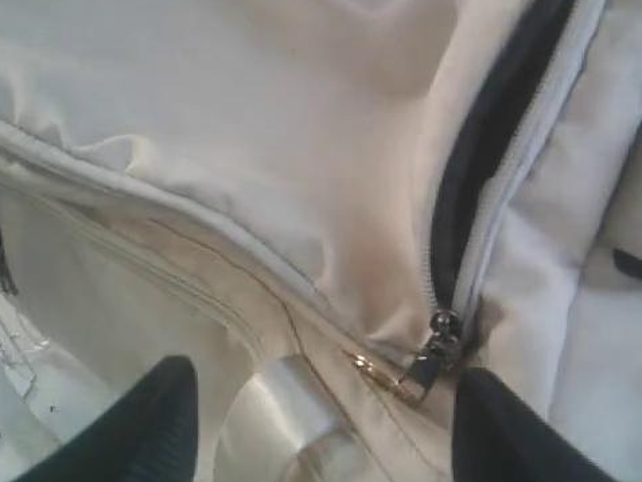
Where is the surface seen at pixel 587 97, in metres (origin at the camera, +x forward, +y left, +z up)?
(0.189, -0.076, 0.041)

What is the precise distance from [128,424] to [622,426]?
155mm

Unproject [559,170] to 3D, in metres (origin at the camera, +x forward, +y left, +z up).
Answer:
(0.193, -0.069, 0.021)

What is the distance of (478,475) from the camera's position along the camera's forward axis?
10.2 cm

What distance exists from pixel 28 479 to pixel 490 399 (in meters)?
0.065

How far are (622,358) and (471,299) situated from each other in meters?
0.047

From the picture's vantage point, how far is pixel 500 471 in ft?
0.305

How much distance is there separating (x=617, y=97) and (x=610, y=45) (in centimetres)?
1.5

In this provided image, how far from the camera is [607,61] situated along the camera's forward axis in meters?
0.187

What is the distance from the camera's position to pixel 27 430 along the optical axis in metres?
0.403

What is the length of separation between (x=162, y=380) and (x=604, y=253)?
153 mm

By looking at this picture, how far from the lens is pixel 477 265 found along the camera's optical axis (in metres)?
0.194

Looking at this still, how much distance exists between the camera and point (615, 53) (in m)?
0.186

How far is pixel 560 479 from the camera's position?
82 millimetres

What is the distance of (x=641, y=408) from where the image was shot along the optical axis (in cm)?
19.3

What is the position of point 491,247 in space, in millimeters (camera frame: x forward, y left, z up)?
(193, -50, -2)

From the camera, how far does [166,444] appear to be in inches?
3.87
